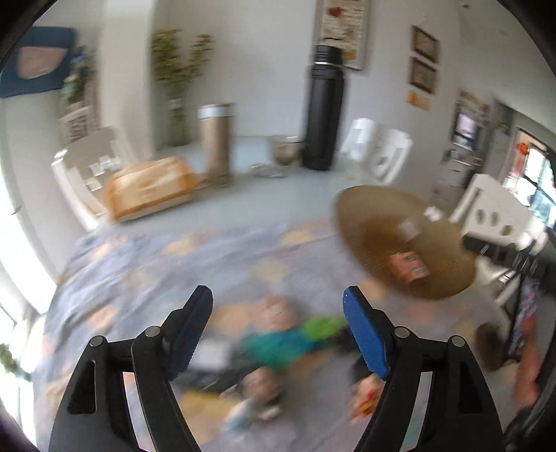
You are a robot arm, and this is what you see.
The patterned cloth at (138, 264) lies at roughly 10.7 inches from the camera.
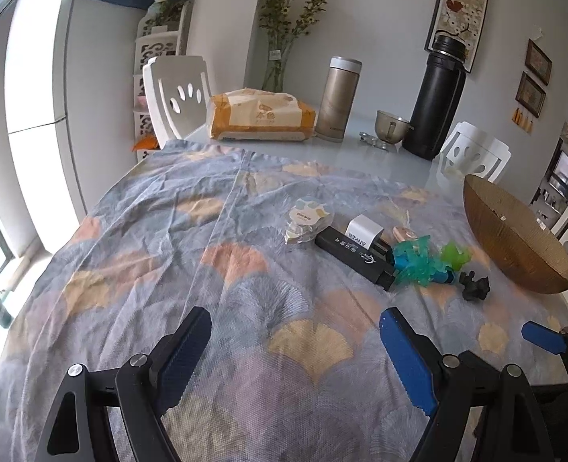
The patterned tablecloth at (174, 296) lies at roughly 6.3 inches from the camera.
